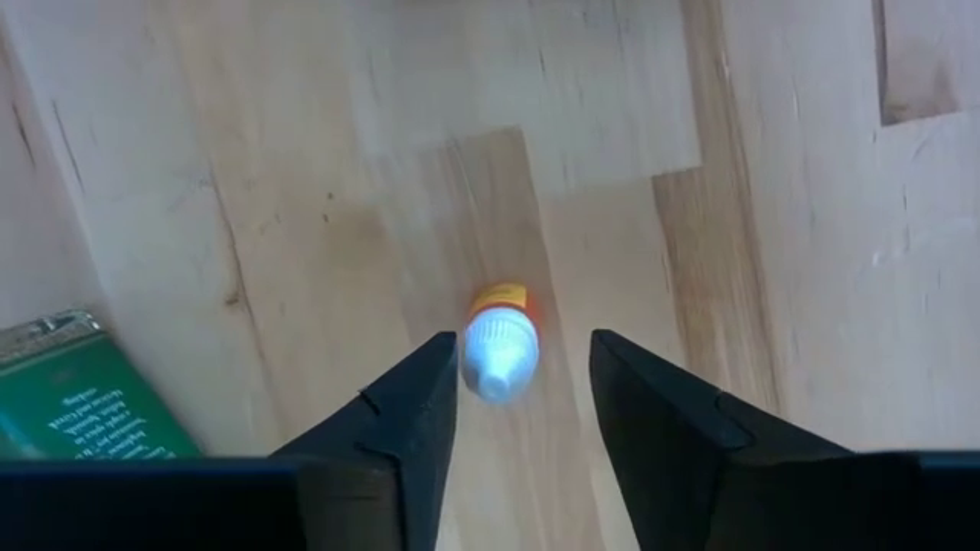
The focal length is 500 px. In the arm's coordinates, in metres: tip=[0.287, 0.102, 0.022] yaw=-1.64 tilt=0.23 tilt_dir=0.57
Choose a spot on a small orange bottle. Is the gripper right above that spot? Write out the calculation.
Small orange bottle: at (499, 345)
Where the gripper would land: (534, 356)
Gap right in the picture ≈ -0.007 m
Gap up in the picture ≈ 0.004 m
Picture right, in the arm's axes = (cos(yaw), sin(yaw)) = (cos(-1.64), sin(-1.64)) = (-0.069, -0.998)
Picture up, in the arm's axes = (-sin(yaw), cos(yaw)) = (0.998, -0.069)
Move = gap right × picture right + gap up × picture up = -0.007 × (-0.069, -0.998) + 0.004 × (0.998, -0.069) = (0.004, 0.007) m
Goal = tip + move = (0.287, 0.102) + (0.004, 0.007) = (0.291, 0.109) m
Distance to move = √(0.004² + 0.007²) = 0.008 m
Lined up (within 0.02 m)? 0.008 < 0.02, so yes
